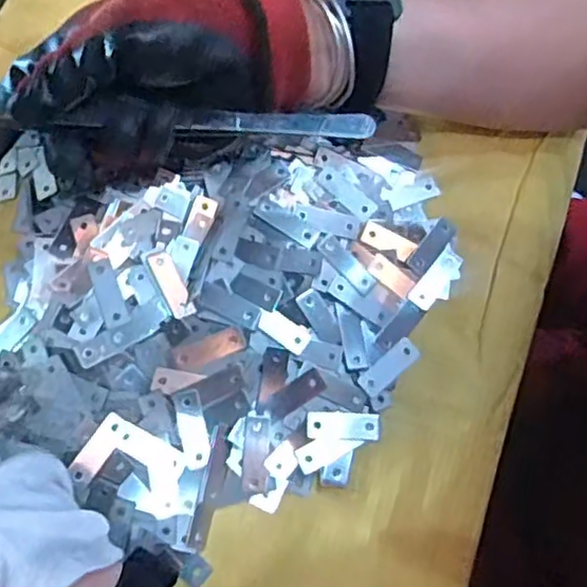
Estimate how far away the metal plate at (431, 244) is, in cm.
36.1
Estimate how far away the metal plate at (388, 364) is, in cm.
33.6
